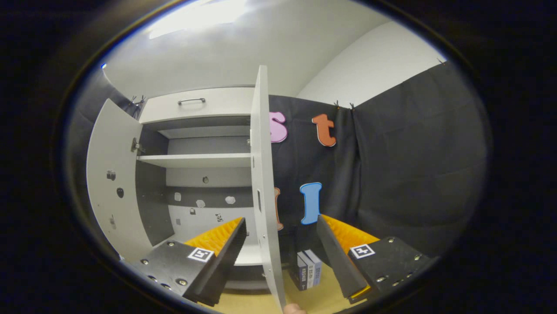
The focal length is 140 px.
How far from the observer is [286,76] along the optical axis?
66.53 inches

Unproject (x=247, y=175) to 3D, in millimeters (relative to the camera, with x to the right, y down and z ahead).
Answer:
(-159, 92, 699)

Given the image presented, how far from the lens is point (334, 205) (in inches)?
29.69

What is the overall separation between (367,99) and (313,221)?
3.750 feet

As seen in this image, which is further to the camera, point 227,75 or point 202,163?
point 227,75

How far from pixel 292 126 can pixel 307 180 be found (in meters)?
0.39

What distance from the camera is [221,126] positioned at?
52.5 centimetres

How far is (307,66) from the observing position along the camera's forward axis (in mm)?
1489

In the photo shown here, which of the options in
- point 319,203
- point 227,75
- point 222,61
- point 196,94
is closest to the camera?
point 196,94

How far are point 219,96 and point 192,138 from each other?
32.4 centimetres

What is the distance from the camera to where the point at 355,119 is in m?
0.92

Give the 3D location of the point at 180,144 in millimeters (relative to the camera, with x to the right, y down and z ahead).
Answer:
(-528, -93, 611)

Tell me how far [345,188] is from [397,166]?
35.8cm

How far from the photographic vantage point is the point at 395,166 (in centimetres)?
58.3

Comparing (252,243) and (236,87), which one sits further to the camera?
(252,243)

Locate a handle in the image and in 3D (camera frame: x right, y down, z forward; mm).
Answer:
[192,100], at (-345, -266, 429)

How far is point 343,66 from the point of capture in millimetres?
1126

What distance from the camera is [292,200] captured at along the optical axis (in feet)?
2.42
